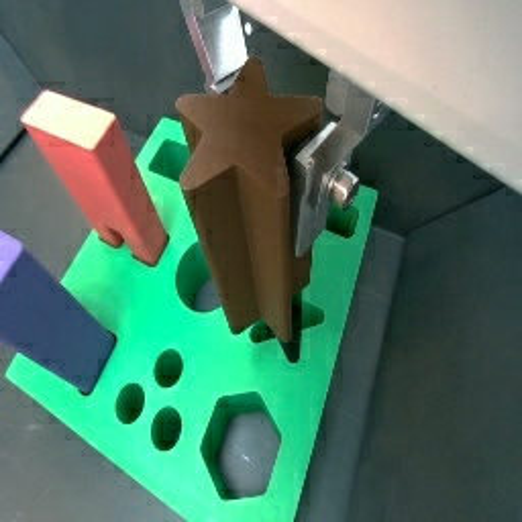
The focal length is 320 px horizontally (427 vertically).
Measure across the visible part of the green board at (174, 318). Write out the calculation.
Physical size ≈ 23.0 cm
Opposite edges: (63, 279), (331, 373)
Size in the image = sqrt((331 - 63)^2 + (373 - 279)^2) = 284 px
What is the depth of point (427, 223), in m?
0.293
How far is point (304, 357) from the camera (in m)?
0.226
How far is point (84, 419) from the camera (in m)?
0.226
